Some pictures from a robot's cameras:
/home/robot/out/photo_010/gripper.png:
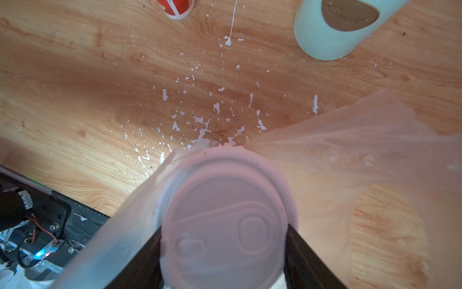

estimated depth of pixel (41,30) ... 31.9 centimetres
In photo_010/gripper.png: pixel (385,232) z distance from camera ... 24.7 centimetres
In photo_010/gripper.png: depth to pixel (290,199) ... 9.2 centimetres
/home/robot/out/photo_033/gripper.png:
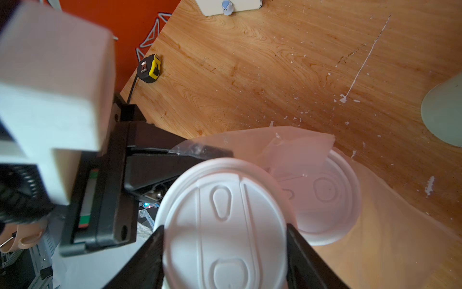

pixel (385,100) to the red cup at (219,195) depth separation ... 19.6 centimetres
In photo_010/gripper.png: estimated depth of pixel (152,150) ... 29.0 centimetres
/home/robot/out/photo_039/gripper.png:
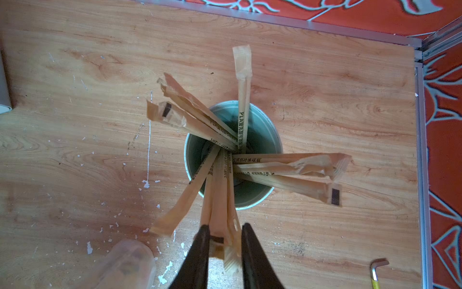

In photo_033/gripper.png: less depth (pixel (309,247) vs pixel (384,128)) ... Pixel (309,247)
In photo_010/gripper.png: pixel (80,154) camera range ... 30.6 centimetres
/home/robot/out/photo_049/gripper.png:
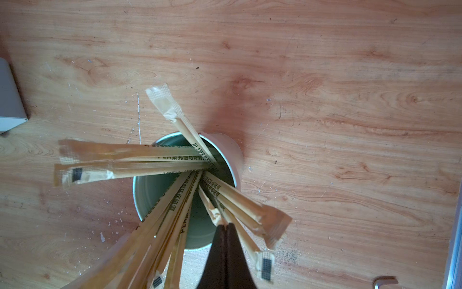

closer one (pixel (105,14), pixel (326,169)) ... Pixel (326,169)
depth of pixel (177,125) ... 12.9 centimetres
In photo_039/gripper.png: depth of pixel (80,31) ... 34.5 centimetres
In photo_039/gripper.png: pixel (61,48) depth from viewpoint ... 33.9 centimetres
